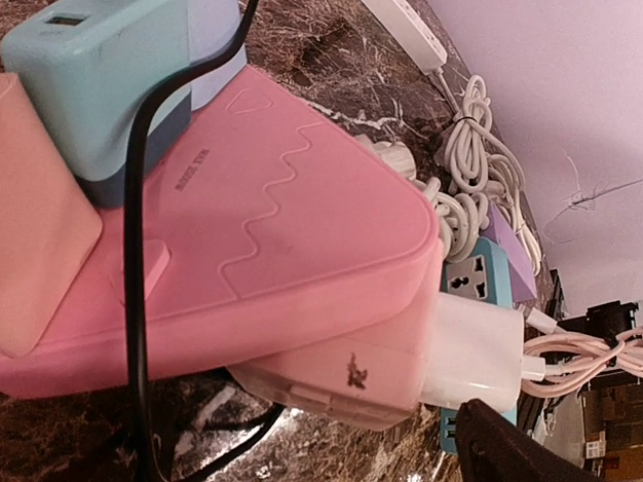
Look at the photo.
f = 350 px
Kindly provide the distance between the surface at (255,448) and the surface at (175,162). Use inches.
4.7in.

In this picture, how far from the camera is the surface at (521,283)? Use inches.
12.5in.

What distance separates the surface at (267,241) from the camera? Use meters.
0.077m.

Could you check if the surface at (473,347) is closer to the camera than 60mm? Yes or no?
No.

